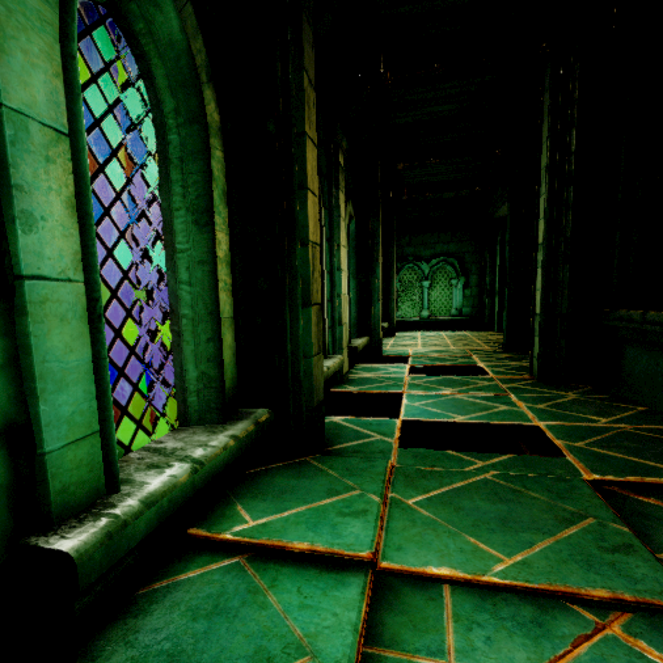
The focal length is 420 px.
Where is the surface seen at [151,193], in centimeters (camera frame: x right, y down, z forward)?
(-87, -65, 199)

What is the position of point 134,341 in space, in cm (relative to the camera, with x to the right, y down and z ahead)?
(-639, 35, 1301)

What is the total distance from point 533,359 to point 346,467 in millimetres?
4017

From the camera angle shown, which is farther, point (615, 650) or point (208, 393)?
point (208, 393)

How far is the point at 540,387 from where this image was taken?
500 centimetres

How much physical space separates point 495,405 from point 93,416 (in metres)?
3.77

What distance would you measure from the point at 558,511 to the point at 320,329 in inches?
67.2

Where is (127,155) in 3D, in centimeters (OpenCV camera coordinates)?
(-103, -87, 209)

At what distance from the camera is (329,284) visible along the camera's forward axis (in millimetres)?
5046

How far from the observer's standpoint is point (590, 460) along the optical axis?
8.86 ft

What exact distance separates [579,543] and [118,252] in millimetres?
13721

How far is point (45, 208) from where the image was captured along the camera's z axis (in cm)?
113

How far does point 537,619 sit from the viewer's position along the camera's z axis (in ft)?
4.66

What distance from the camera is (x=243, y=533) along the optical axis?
1778 mm

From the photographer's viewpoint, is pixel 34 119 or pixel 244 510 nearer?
pixel 34 119

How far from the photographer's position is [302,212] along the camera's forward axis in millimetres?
2652

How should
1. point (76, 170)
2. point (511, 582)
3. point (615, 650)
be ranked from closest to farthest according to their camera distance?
point (76, 170)
point (615, 650)
point (511, 582)

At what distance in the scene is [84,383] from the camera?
4.03 feet

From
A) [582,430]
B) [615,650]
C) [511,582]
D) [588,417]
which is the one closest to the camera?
[615,650]

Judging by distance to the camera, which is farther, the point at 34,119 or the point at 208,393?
the point at 208,393

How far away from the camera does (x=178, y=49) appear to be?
6.15 ft

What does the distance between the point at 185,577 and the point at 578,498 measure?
1970 millimetres

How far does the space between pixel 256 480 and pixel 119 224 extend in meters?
12.9
